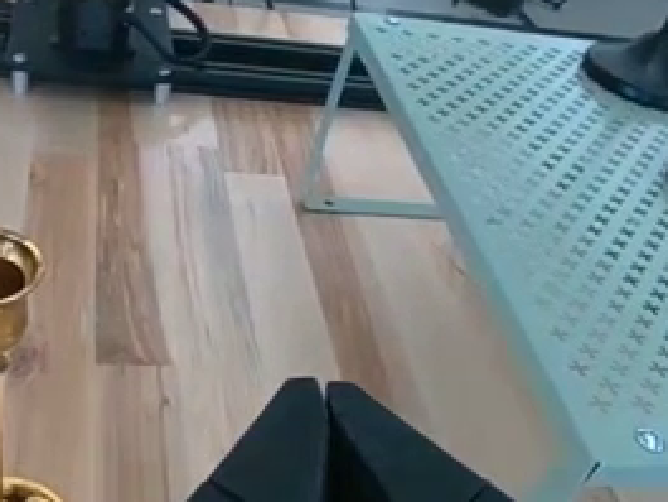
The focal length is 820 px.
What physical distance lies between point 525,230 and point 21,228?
291mm

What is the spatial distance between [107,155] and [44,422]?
9.10 inches

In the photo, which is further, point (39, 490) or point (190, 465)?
point (190, 465)

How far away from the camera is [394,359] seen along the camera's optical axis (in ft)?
1.529

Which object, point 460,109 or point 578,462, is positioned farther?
point 460,109

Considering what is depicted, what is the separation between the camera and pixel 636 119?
1.502ft

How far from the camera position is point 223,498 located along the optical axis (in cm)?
7.0

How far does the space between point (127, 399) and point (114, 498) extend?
57 mm

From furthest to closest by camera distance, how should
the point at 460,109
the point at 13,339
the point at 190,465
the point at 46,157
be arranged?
the point at 46,157 → the point at 460,109 → the point at 190,465 → the point at 13,339

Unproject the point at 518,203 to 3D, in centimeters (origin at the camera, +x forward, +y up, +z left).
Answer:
(36.0, 2.0, -7.7)

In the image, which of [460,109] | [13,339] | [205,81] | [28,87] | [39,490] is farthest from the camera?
[205,81]

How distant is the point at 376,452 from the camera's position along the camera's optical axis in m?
0.082

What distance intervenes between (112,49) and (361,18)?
0.225m

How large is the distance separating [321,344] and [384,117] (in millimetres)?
282

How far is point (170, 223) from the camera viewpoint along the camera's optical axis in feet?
1.674

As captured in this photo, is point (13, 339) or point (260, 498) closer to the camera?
point (260, 498)

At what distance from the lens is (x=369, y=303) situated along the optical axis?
498 mm

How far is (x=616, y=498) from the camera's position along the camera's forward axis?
1.406 feet

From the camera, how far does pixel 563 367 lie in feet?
0.932

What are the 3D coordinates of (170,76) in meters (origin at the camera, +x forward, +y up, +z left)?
(0.621, 0.133, 0.127)

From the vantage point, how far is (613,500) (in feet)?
1.404

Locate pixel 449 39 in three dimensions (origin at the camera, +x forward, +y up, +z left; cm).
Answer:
(48.4, 12.2, -6.5)

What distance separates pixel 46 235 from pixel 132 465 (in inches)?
6.69
